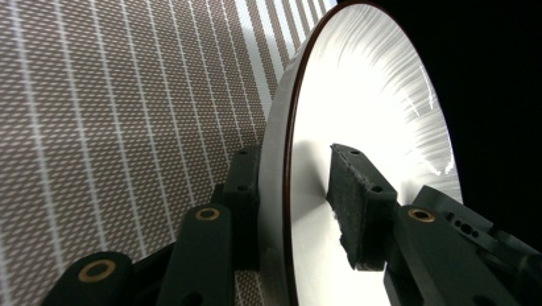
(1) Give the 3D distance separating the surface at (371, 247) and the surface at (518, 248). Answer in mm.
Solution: 103 mm
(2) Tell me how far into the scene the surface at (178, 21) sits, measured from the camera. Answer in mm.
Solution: 147 mm
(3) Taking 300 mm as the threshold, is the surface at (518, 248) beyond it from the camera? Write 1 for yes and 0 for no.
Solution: 0
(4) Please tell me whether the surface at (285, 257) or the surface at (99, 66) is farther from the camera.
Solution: the surface at (99, 66)
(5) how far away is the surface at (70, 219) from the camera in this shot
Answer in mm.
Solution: 95 mm
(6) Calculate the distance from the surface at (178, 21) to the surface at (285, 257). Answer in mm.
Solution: 135 mm
